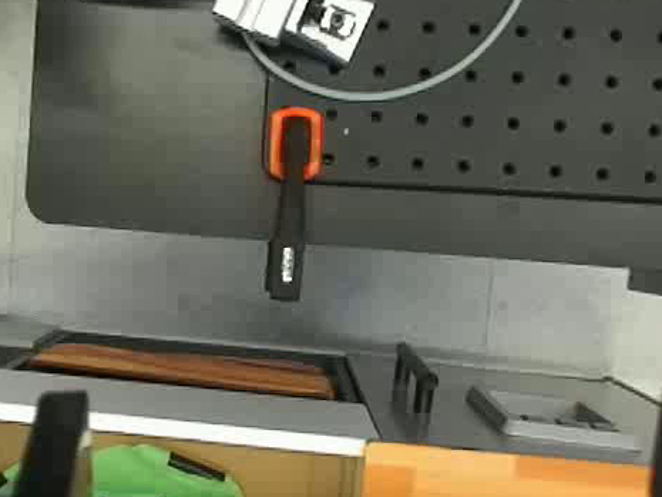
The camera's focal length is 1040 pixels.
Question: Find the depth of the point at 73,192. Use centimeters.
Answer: I'd say 61.5 cm.

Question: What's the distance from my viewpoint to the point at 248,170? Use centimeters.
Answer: I'd say 61.2 cm.

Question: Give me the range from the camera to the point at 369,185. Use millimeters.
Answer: Depth: 607 mm.

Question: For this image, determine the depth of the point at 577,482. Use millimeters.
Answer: 753 mm, roughly.

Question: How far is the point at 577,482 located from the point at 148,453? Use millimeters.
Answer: Roughly 331 mm in a straight line.

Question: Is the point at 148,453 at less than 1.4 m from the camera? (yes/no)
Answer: Yes

